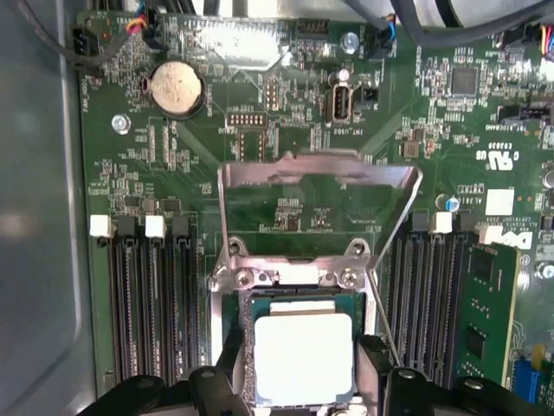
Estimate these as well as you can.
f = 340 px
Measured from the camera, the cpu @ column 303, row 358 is 13.8 cm away.
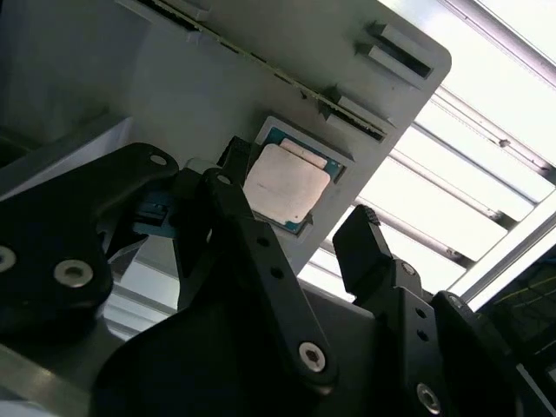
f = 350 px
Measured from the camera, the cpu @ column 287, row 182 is 19.9 cm away.
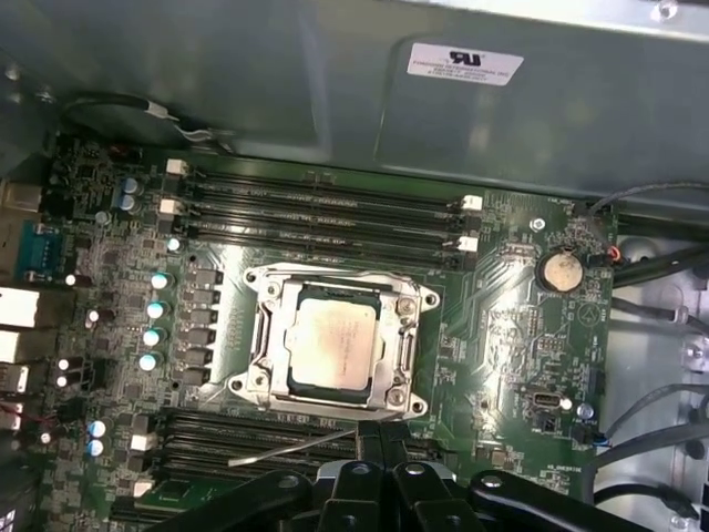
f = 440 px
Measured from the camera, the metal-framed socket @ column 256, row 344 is 22.6 cm away.
